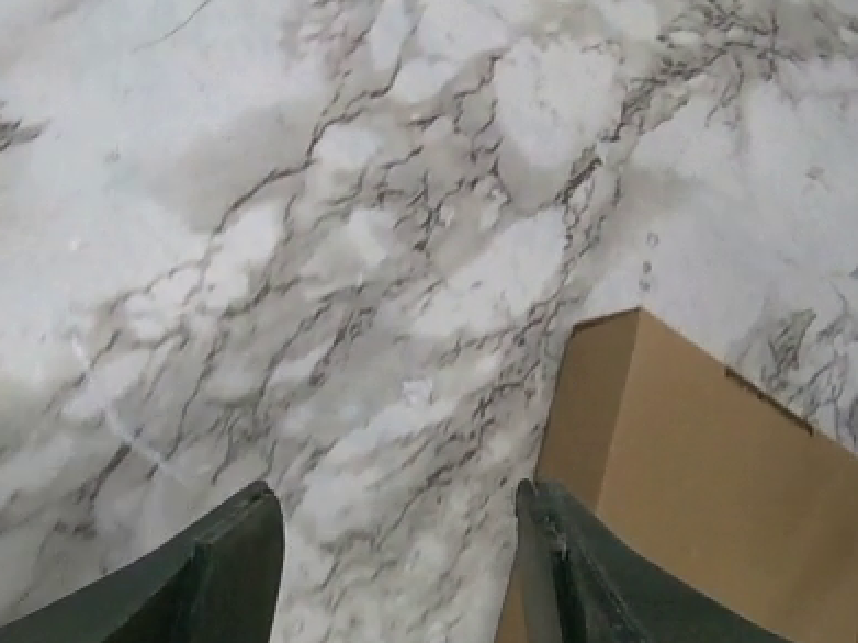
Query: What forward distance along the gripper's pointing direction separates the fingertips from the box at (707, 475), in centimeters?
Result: 6.7 cm
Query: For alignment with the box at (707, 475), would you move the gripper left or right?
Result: right
